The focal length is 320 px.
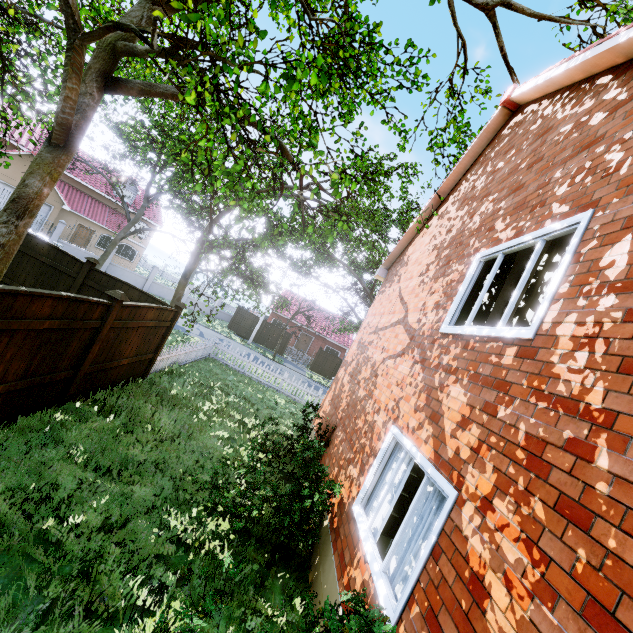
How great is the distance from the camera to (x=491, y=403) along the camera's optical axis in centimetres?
315

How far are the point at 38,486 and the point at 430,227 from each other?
9.43 metres

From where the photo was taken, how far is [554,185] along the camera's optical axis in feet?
13.1

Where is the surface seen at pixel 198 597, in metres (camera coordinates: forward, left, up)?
(3.96, 1.47, -3.49)

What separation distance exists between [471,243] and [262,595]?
6308 millimetres

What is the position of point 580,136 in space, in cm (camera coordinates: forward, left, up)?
(397, -327, 223)

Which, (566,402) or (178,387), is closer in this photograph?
(566,402)

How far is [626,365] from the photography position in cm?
211

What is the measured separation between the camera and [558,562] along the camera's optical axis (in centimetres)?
192

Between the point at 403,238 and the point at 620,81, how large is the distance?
6738mm

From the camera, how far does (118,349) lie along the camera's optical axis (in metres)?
7.20

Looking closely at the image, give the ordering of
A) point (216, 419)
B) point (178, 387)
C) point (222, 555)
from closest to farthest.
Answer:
point (222, 555), point (216, 419), point (178, 387)

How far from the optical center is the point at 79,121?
6003mm

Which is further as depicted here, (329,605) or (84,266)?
(84,266)

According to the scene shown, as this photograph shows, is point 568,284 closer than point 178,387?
Yes

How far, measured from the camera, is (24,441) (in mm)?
4698

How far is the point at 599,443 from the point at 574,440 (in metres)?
0.17

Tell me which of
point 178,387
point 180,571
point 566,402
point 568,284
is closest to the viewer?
point 566,402

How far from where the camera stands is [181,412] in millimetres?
8034

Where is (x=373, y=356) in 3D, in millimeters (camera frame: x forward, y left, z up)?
(7966, -1415, -1001)

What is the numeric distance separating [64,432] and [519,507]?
21.2ft

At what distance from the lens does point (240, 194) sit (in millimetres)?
4935

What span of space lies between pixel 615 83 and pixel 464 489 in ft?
16.3
